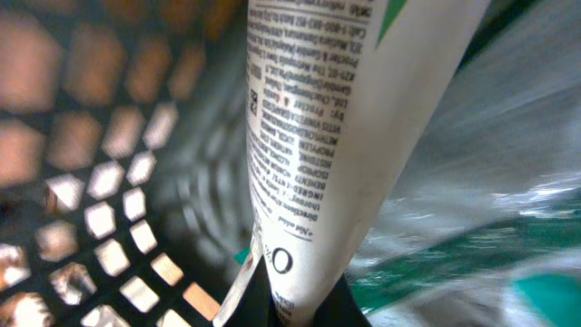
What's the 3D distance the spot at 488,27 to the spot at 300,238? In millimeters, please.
112mm
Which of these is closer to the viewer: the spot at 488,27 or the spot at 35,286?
the spot at 488,27
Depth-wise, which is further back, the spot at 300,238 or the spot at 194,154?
the spot at 194,154
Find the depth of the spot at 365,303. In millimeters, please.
168mm
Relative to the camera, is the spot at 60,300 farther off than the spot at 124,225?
no
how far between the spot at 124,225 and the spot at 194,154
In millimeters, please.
67mm
